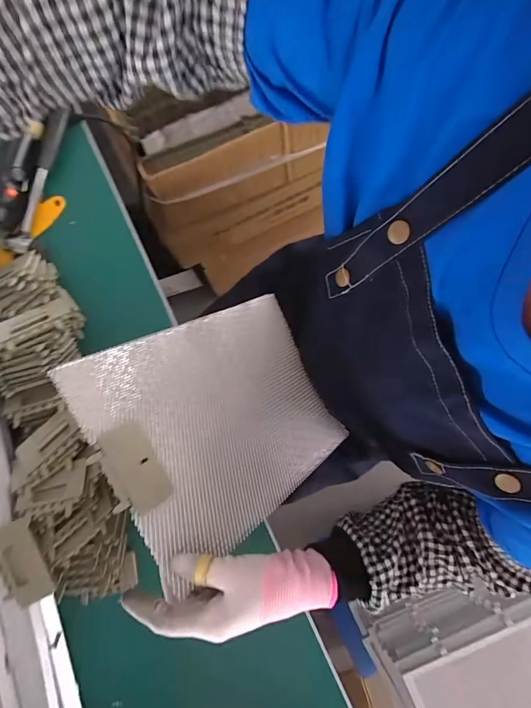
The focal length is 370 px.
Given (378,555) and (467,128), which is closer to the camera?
(467,128)

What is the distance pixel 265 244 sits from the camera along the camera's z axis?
0.964 metres

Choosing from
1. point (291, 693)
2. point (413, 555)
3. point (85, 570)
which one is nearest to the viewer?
point (413, 555)

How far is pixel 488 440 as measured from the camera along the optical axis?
0.261 m

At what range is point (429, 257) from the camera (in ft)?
0.809

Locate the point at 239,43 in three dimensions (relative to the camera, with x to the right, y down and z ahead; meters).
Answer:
(-0.017, -0.206, 0.246)

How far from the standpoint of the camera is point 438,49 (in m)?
0.182

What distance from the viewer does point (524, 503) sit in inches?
10.30

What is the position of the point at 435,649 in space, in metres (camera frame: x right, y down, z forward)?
(0.264, 0.459, 0.579)

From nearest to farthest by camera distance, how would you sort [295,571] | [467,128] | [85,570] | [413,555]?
1. [467,128]
2. [295,571]
3. [413,555]
4. [85,570]

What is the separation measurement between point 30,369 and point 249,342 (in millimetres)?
264

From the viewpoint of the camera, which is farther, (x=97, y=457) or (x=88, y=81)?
(x=97, y=457)

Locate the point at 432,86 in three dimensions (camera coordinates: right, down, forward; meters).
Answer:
(0.086, -0.137, 0.191)

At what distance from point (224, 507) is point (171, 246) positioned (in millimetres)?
561

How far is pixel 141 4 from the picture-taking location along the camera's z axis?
0.800 ft

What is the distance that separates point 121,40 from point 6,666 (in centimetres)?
58.3

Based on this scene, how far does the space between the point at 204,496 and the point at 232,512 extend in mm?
35

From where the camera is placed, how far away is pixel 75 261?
55.8 cm

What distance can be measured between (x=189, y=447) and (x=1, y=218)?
1.139 ft

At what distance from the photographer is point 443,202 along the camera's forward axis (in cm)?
22.4

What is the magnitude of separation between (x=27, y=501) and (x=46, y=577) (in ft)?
0.267

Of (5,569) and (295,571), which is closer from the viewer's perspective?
(295,571)

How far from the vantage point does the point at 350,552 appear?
1.248 ft
